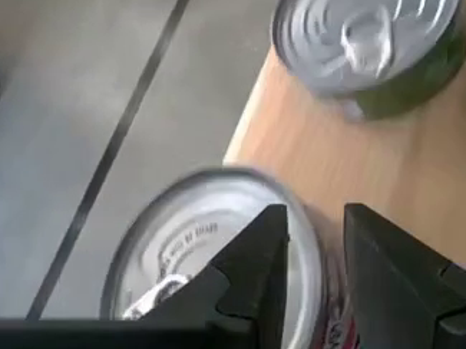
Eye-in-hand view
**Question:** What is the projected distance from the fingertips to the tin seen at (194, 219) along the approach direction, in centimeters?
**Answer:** 4.5 centimeters

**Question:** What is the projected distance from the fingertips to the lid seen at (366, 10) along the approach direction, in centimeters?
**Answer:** 10.8 centimeters

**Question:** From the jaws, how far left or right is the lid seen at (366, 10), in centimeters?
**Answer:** Right 2.7 centimeters

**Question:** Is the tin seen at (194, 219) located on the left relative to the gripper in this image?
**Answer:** Yes

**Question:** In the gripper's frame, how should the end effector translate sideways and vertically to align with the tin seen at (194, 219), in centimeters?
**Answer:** Left 3.9 centimeters, down 2.2 centimeters

